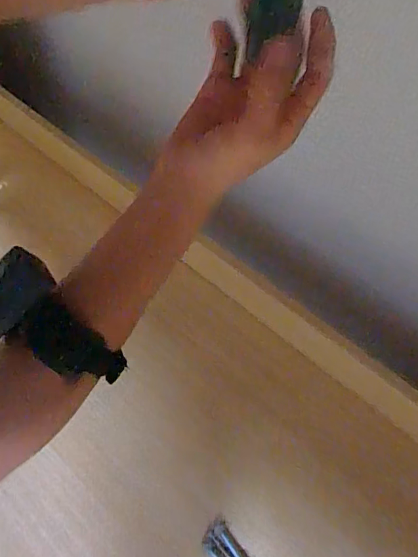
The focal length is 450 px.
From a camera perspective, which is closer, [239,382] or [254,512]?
[254,512]

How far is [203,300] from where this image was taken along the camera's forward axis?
60.0cm

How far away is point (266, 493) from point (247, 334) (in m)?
0.191

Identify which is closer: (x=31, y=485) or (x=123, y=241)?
(x=123, y=241)

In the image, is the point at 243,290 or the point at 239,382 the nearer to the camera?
the point at 239,382

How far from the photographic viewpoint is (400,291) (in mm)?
605

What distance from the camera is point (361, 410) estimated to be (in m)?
0.523

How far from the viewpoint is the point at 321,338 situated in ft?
1.879

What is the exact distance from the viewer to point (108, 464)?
1.560ft

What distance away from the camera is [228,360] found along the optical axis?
0.552m

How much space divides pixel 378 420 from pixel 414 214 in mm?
276

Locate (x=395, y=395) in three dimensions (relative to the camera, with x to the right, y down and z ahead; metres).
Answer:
(0.217, 0.138, 0.528)

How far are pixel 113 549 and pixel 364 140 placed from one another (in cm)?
58.1

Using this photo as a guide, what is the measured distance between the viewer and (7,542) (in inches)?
16.67

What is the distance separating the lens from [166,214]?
0.325 m

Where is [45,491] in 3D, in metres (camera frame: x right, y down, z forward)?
(-0.173, 0.226, 0.456)

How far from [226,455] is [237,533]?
3.03 inches

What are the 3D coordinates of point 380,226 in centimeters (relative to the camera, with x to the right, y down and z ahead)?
(23.2, -6.9, 62.8)

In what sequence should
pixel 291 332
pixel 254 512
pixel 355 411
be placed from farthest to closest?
1. pixel 291 332
2. pixel 355 411
3. pixel 254 512

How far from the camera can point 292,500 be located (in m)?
0.465

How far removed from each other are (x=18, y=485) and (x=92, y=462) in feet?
0.257

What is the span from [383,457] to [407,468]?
26 millimetres

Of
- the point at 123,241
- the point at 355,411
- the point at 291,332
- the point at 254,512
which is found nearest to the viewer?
the point at 123,241
